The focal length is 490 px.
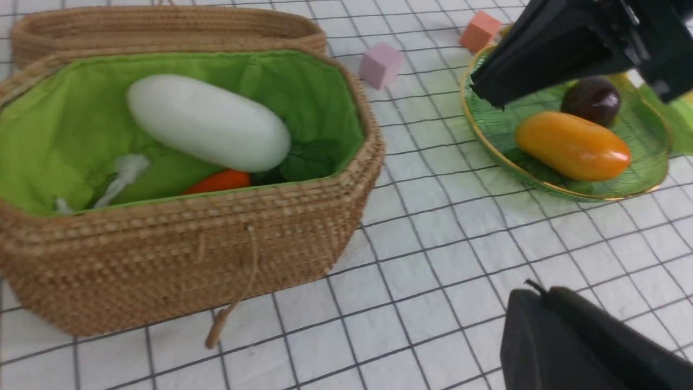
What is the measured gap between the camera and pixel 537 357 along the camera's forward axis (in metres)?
0.09

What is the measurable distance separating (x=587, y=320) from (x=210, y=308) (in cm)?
33.9

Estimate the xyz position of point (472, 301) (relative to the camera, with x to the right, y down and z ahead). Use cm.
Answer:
(11.0, 9.1, 44.0)

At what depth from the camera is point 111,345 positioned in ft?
1.19

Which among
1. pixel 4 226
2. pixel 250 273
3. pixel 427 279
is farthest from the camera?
pixel 427 279

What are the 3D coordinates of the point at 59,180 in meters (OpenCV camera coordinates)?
(-0.223, -0.016, 0.376)

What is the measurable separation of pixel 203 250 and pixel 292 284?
11.7 cm

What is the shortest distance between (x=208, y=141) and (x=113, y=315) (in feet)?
0.47

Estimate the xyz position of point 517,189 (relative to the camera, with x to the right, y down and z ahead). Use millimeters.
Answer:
(182, -12, 532)

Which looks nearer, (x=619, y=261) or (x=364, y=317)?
(x=364, y=317)

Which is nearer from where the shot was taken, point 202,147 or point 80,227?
point 80,227

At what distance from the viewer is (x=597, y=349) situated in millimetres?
91

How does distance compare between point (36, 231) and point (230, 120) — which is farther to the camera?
point (230, 120)

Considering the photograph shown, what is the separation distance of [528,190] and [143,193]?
15.33 inches

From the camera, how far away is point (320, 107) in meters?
0.42

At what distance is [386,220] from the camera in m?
0.47

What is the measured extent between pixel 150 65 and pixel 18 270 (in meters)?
0.17

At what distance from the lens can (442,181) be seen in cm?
52.0

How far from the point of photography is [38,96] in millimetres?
326

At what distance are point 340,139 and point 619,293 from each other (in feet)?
1.02

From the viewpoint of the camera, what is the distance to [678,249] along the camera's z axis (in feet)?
1.72

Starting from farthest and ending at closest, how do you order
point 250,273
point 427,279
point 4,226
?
1. point 427,279
2. point 250,273
3. point 4,226

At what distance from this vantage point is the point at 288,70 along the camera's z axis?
40.4cm
